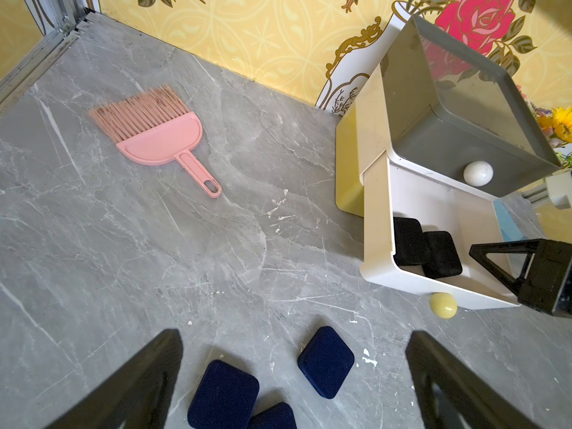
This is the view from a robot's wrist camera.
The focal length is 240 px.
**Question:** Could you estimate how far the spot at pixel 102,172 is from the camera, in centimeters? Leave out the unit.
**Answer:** 31.5

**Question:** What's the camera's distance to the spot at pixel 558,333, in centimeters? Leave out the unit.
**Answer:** 49.5

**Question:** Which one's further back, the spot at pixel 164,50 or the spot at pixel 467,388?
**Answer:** spot at pixel 164,50

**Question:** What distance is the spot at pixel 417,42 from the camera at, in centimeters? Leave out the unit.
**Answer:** 30.6

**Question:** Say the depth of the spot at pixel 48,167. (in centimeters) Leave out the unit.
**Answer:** 29.6

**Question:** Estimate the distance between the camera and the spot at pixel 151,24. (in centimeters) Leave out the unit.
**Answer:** 44.1

